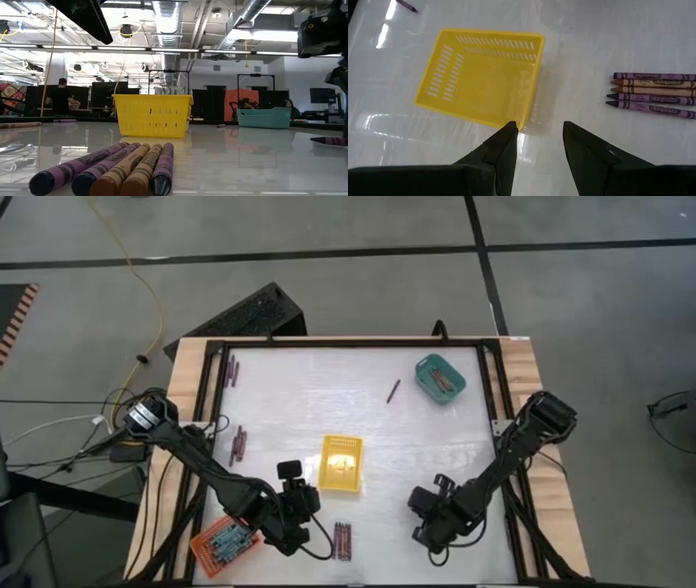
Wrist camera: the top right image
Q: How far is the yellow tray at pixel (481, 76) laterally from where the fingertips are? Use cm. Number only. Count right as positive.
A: -7.6
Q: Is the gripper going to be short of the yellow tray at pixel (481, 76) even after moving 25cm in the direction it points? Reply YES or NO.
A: NO
